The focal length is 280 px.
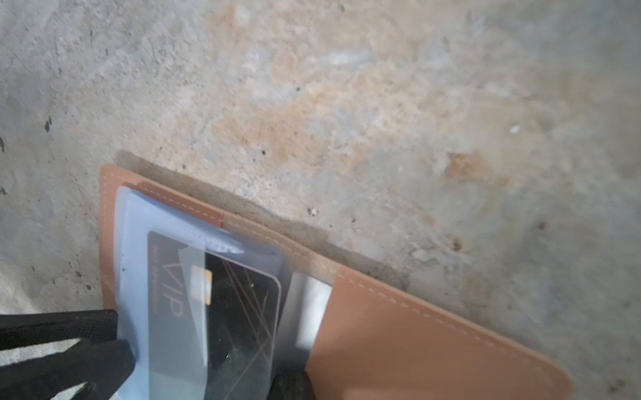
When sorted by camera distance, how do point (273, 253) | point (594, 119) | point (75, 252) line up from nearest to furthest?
point (594, 119)
point (273, 253)
point (75, 252)

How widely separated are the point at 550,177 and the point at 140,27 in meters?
0.14

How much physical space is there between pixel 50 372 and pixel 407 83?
0.476ft

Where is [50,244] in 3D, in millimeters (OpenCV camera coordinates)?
(-148, 23, 138)

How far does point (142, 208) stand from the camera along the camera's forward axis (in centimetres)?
9.8

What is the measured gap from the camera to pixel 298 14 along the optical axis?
0.09m

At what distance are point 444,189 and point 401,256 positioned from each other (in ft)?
0.07

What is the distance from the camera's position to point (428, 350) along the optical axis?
8.1 centimetres

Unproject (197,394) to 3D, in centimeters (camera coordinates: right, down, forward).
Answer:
(-4.8, 7.0, 9.8)

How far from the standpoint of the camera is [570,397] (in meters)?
0.07

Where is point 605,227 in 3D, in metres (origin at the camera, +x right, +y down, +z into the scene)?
(0.063, 0.006, 0.070)

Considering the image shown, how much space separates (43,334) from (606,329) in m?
0.18

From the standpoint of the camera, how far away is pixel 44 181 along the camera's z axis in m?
0.13

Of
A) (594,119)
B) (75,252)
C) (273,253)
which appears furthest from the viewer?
(75,252)

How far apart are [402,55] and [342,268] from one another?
57mm

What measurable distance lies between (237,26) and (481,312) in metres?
0.11

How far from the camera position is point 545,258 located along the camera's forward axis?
7.4 cm

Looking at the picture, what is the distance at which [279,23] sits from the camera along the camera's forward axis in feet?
0.29

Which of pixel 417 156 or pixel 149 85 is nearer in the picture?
pixel 417 156

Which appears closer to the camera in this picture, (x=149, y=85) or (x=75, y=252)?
(x=149, y=85)

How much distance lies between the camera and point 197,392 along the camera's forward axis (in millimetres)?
98

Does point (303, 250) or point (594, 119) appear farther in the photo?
point (303, 250)

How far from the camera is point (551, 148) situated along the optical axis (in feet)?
0.23
